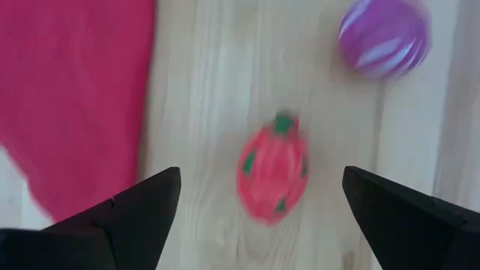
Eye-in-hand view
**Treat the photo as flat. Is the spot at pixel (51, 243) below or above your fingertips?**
In the photo, the spot at pixel (51, 243) is below the fingertips.

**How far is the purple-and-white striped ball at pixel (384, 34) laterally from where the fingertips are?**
6.9cm right to line up with the purple-and-white striped ball at pixel (384, 34).

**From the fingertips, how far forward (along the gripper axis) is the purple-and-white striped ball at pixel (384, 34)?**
4.9cm ahead.

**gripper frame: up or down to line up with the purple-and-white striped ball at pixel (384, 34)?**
In the gripper's frame, the vertical direction toward the purple-and-white striped ball at pixel (384, 34) is up.

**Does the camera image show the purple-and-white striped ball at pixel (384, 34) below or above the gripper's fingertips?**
In the camera image, the purple-and-white striped ball at pixel (384, 34) is above the gripper's fingertips.

